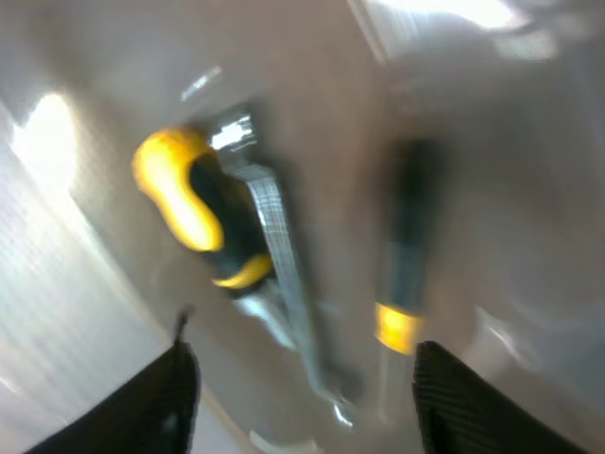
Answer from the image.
The distance between the camera and the yellow handle at pixel [197, 216] comes out to 179 millimeters.
The range from the camera to the spot at pixel [551, 319] is 237 millimeters.
Relative to the camera, the spot at pixel [207, 341] is deeper than the spot at pixel [208, 112] by 32 millimeters.
